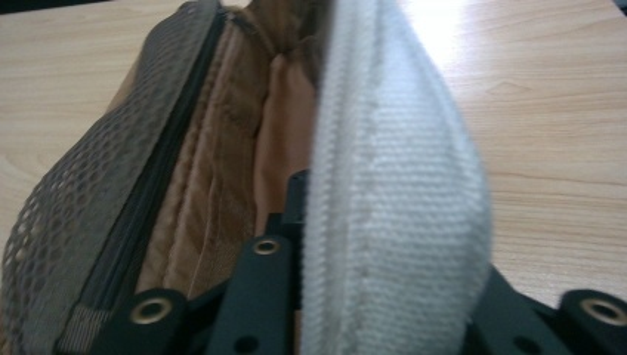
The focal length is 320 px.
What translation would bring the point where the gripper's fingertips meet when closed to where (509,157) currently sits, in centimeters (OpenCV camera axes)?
(8.4, -1.6, 3.9)

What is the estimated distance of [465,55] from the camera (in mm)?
204

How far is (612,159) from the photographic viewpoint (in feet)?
0.461

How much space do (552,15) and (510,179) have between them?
0.148 meters

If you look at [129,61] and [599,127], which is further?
[129,61]

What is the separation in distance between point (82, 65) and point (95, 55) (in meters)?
0.018

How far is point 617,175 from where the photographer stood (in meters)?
0.135

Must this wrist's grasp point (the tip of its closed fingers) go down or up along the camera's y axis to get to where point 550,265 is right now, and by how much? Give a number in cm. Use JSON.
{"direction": "down", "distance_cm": 2.6}

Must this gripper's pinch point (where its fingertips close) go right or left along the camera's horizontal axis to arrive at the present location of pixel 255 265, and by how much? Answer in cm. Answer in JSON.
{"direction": "left", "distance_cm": 2.0}

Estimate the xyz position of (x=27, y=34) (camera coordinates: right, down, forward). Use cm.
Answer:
(-34.7, -17.3, 38.9)

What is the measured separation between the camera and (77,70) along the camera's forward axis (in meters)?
0.298

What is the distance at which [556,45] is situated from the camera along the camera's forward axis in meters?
0.194

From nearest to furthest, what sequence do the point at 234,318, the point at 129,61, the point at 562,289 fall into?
the point at 234,318 < the point at 562,289 < the point at 129,61

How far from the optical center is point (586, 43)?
0.190 meters

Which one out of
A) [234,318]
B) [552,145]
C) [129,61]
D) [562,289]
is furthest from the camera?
[129,61]

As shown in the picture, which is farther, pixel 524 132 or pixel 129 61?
pixel 129 61

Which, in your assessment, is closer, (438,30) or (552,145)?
(552,145)

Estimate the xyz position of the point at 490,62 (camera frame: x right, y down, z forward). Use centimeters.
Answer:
(10.9, -7.0, 19.6)

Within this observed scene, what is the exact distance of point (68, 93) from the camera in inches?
10.69

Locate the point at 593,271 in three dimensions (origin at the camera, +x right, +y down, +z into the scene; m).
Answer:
(0.101, 0.034, 0.115)

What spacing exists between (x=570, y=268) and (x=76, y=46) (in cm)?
44.4

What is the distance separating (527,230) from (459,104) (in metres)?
0.079

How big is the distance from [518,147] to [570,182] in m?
0.026

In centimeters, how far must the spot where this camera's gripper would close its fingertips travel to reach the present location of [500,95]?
12.6

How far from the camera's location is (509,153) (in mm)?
152

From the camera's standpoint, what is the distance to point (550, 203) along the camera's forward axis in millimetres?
133

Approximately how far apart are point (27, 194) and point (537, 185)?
0.924 ft
